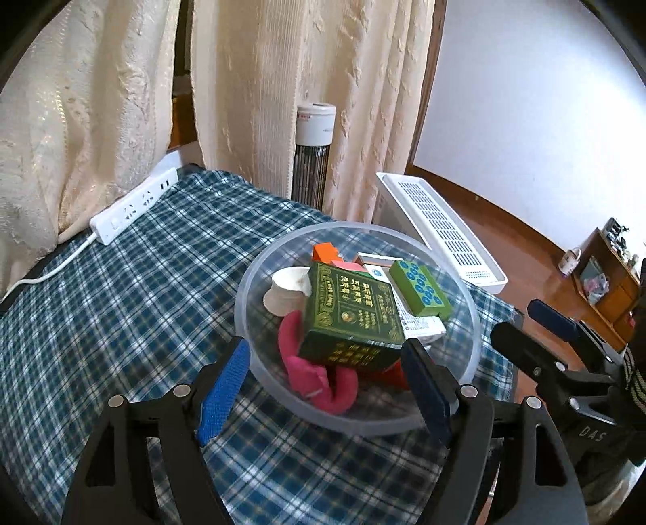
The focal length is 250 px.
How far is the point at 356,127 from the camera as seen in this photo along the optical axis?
34.06 inches

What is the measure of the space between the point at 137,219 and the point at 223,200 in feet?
0.51

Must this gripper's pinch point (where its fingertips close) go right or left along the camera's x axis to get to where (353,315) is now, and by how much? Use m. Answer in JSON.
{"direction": "right", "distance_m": 0.019}

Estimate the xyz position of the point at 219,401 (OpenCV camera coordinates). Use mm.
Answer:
(-38, 47, 77)

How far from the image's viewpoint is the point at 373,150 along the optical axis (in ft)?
3.44

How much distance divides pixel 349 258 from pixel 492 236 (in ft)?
7.00

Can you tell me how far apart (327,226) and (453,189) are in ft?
7.83

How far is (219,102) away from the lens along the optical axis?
0.40m

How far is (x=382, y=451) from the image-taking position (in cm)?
15.1

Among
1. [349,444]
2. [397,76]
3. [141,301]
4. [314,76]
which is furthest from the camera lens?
[397,76]

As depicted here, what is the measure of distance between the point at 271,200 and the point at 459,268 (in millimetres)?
424

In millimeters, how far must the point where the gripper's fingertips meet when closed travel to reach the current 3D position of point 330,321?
16

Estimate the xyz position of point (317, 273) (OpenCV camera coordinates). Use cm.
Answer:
(-0.5, 0.0, 17.7)

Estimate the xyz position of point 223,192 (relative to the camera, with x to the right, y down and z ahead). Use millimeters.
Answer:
(-171, -139, 383)

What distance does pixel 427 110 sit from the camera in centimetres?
179.1

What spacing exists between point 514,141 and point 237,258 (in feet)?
8.07

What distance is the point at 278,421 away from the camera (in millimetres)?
164

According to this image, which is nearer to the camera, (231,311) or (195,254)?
(231,311)

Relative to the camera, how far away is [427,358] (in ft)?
0.30

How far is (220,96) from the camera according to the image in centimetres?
39.0

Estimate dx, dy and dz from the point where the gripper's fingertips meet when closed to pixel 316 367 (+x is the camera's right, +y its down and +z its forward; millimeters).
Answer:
(-5, 25, 22)

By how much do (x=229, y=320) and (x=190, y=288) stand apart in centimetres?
6.3

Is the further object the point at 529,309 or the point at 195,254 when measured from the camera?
the point at 195,254

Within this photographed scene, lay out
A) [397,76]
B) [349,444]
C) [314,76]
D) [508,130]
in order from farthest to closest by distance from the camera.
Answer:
[508,130] > [397,76] > [314,76] > [349,444]

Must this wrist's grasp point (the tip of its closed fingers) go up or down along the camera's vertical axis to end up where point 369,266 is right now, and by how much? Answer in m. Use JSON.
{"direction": "up", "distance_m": 0.042}

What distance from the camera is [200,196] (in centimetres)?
37.0

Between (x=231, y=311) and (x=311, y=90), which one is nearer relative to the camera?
(x=231, y=311)
